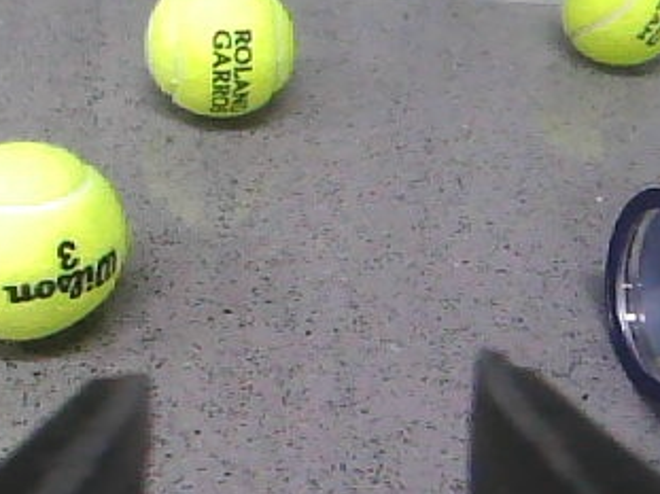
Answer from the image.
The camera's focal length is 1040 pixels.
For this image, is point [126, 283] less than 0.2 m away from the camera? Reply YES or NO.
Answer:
NO.
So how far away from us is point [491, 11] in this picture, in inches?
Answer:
24.3 in.
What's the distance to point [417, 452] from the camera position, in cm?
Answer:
35.3 cm.
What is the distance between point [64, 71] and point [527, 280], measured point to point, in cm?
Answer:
24.9 cm.
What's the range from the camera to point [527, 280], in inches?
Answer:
16.9 in.
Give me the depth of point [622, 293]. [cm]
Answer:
40.0 cm.
